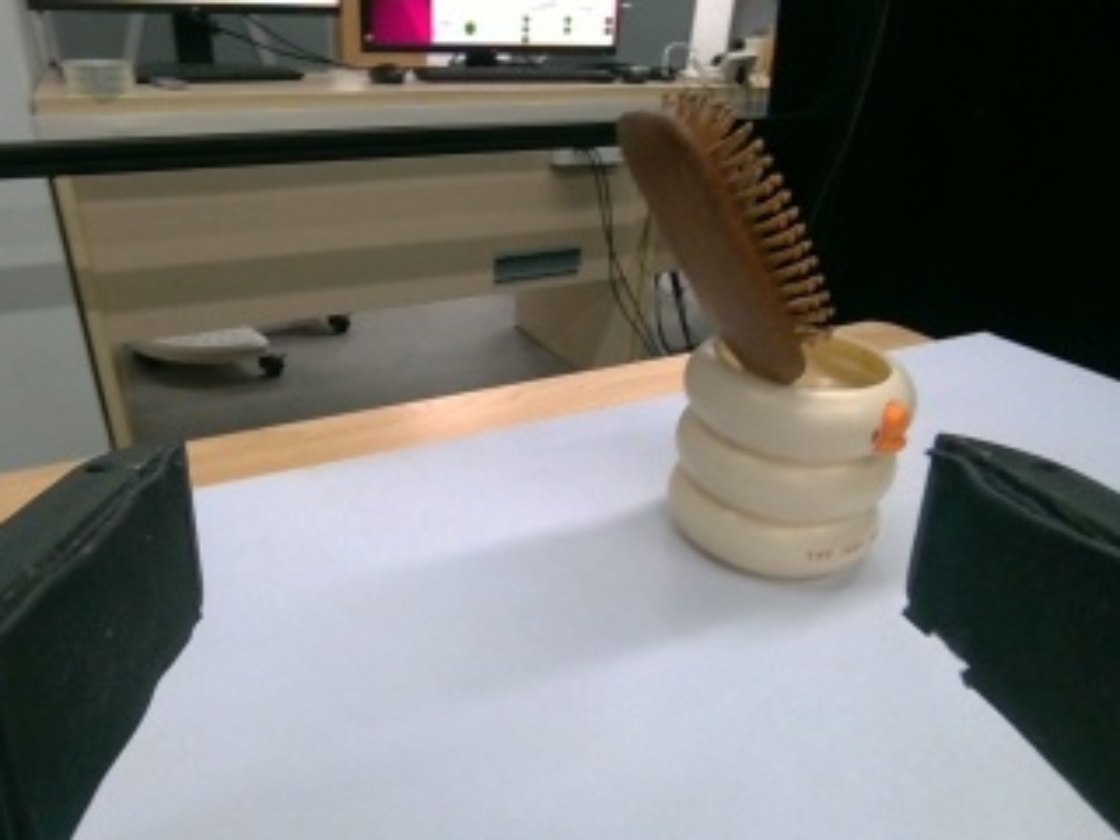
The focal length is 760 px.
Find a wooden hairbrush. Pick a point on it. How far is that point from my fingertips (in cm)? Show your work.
Where the fingertips would meet: at (535, 469), depth ≈ 11.4 cm
Wooden hairbrush: at (698, 162), depth ≈ 27.0 cm
Ahead = object depth − fingertip depth = 27.0 − 11.4 = 15.6 cm
Right of the fingertips ≈ 7.1 cm
Down from the fingertips ≈ -9.9 cm
Straight-line distance = √(ahead² + right² + down²) = √(15.6² + 7.1² + (-9.9)²) = 19.8 cm
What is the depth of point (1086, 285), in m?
1.260
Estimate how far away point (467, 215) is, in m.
1.558
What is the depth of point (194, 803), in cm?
25.6
